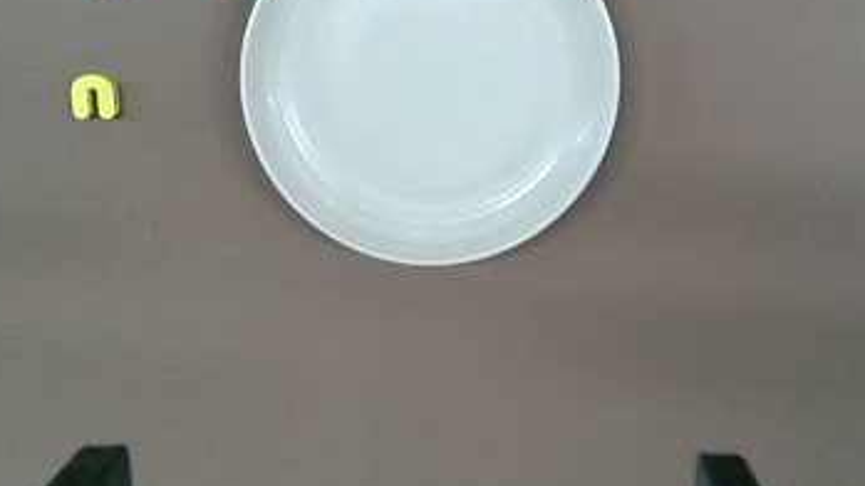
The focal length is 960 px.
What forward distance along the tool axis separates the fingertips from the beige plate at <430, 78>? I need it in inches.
14.4 inches.
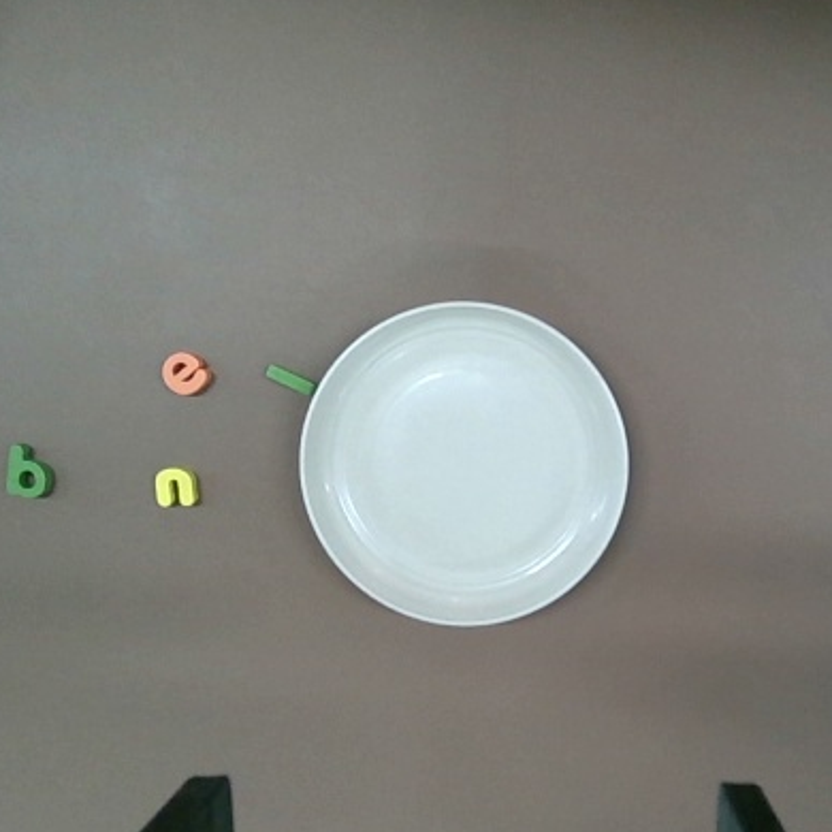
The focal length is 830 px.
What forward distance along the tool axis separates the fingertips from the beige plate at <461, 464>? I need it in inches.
14.3 inches.
